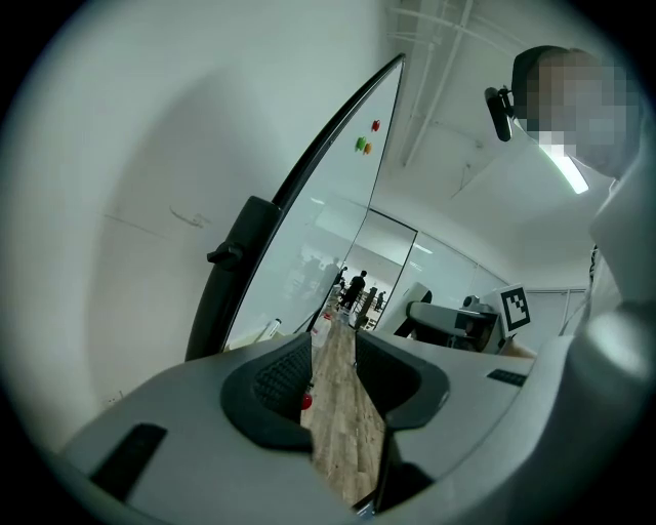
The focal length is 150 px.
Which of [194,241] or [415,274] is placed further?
[415,274]

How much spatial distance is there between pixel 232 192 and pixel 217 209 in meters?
0.02

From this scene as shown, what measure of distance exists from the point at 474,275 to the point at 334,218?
2.96 metres

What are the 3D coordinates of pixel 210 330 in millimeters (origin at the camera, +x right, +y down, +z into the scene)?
(-111, 67, 116)

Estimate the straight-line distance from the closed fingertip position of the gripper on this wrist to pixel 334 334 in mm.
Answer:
3240

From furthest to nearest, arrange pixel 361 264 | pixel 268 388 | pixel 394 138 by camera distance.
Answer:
pixel 361 264 → pixel 394 138 → pixel 268 388

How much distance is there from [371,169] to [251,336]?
2.110ft

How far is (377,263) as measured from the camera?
124.30 inches

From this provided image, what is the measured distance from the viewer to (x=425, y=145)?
193.3 cm

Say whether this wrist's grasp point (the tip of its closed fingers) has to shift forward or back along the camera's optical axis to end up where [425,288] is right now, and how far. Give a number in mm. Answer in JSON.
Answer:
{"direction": "forward", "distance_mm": 80}

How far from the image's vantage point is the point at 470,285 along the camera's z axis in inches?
79.93

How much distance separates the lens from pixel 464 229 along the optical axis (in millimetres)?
2218

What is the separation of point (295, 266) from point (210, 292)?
0.16m

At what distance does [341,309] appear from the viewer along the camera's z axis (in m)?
4.02

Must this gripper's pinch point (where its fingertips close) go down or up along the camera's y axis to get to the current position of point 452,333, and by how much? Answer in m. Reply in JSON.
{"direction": "down", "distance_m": 0.038}

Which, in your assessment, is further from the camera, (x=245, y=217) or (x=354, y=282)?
(x=354, y=282)

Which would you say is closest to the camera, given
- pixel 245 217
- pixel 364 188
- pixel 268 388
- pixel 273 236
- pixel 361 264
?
pixel 268 388

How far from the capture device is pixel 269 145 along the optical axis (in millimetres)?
101

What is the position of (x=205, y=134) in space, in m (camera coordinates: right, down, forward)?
(-0.067, -0.067, 0.056)

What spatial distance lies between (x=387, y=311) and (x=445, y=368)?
2.44 metres

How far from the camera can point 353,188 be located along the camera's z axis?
403mm

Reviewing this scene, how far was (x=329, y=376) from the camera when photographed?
157.3 centimetres

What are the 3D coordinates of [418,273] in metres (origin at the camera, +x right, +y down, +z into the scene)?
(1.388, 0.222, 2.214)

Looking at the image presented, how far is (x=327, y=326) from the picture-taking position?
7.264 ft

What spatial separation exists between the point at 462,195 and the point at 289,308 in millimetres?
3274

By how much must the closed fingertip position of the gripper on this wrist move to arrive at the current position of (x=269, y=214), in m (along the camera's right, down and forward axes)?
(-0.060, -0.092, 0.016)
